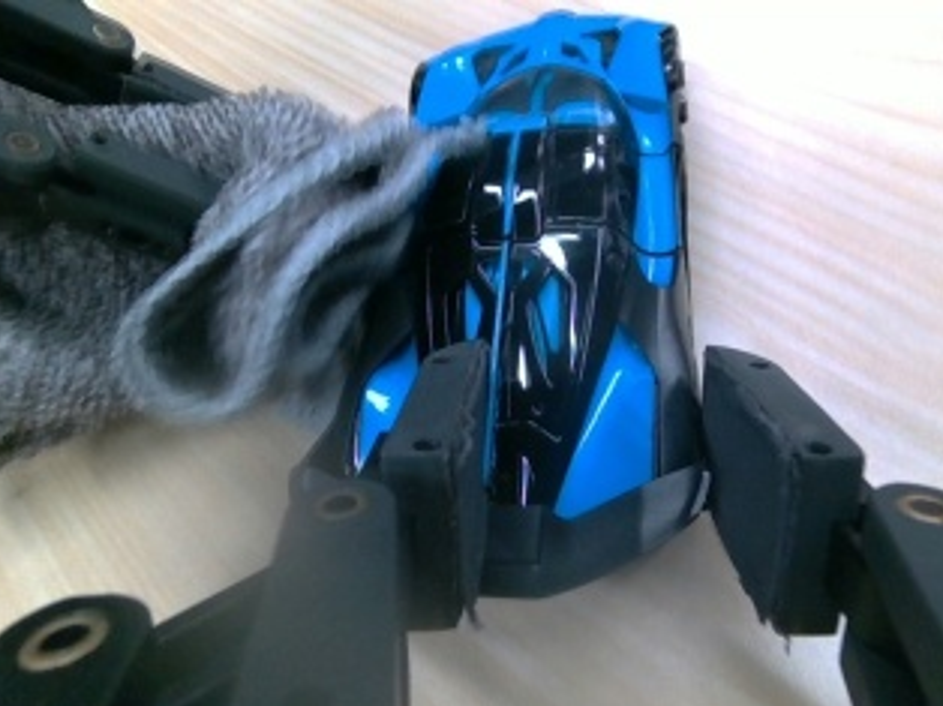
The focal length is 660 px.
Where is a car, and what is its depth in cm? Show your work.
Pixel: (551, 277)
Endpoints: (408, 310), (690, 296)
Size in pixels = √((690 − 408)² + (310 − 296)²) = 282 px
Real size ≈ 4.4 cm
Depth = focal length × real size ÷ size in pixels = 660 × 4.4 ÷ 282 = 10.3 cm
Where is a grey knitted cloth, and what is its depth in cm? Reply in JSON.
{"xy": [70, 334], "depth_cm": 12.9}
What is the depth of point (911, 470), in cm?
11.8
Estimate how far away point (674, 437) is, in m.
0.091
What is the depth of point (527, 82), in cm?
13.6
